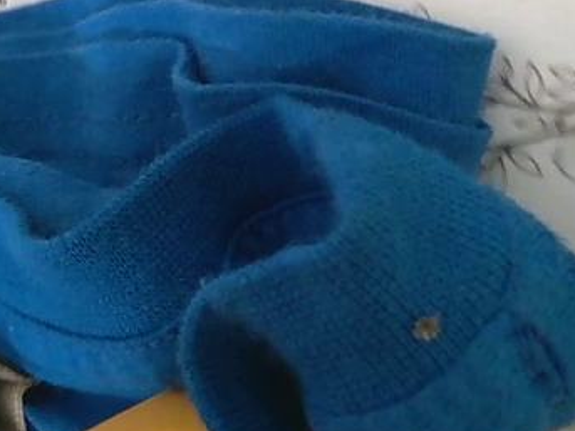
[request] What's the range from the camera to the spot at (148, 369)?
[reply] Maybe 8.2 centimetres.
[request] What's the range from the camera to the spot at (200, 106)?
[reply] Maybe 8.6 centimetres.
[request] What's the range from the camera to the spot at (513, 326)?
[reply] Maybe 6.1 centimetres.
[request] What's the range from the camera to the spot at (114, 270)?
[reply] Maybe 7.9 centimetres.
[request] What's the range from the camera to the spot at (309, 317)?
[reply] Maybe 6.2 centimetres.
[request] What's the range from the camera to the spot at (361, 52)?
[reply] Maybe 8.0 centimetres.
